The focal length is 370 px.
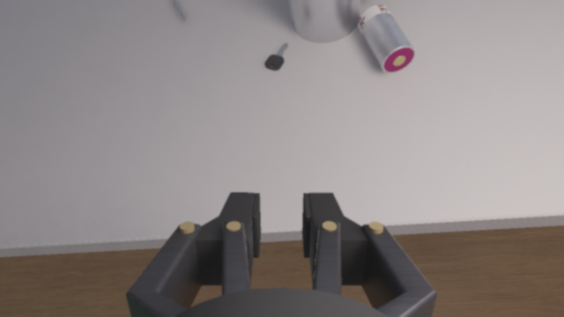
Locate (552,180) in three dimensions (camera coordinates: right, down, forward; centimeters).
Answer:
(20.9, 1.7, 28.6)

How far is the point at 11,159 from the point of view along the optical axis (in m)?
0.39

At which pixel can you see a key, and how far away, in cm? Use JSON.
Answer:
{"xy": [276, 59], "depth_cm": 38.9}

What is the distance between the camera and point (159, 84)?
15.88 inches

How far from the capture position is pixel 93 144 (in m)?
0.38

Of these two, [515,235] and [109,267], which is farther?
[109,267]

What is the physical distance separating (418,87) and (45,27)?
474 mm

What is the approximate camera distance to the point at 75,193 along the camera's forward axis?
35.3 centimetres

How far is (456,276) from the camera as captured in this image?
1.01 meters

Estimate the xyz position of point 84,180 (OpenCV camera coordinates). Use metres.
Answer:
(-0.192, 0.022, 0.358)

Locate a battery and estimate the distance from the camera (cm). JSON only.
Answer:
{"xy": [386, 39], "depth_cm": 34.0}

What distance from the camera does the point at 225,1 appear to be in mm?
453

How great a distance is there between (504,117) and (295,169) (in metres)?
0.18

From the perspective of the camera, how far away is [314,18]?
1.202ft

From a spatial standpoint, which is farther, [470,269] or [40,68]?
[470,269]

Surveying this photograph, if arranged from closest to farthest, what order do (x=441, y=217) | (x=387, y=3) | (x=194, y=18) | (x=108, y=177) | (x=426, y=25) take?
(x=441, y=217) < (x=108, y=177) < (x=426, y=25) < (x=387, y=3) < (x=194, y=18)

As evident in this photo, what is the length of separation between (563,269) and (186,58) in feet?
3.59

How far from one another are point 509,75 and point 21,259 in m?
1.48

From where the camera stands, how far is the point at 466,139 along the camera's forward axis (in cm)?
31.4
